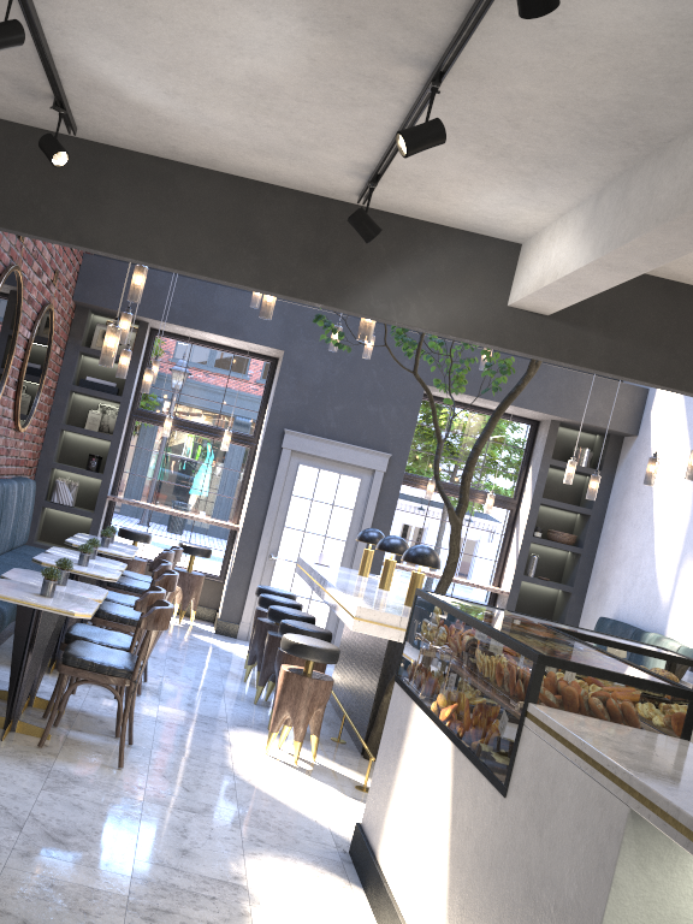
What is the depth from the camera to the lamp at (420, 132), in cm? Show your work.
Opposite edges: (433, 86), (433, 147)
True size across the line of sight ≈ 19.2 cm
Size in the image = 147 - 86 = 61 px
Focal length ≈ 1070 px
Distance = focal length · true size / size in the image = 1070 · 19.2 / 61 = 336.8 cm
